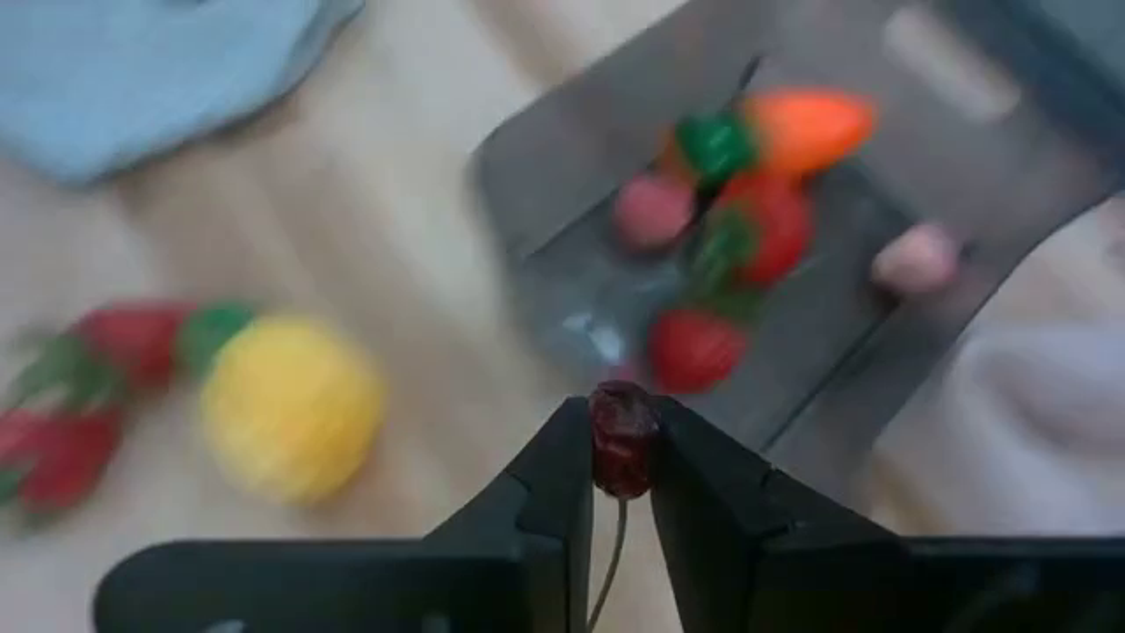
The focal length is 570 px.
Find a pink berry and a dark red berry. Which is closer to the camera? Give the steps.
Pink berry: at (654, 199), depth ~ 22.5 cm
Dark red berry: at (623, 412), depth ~ 9.6 cm
Compare the depths: 9.6 < 22.5
Closer to the camera: dark red berry
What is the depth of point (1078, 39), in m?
0.307
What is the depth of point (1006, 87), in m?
0.215
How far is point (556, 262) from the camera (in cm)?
23.6
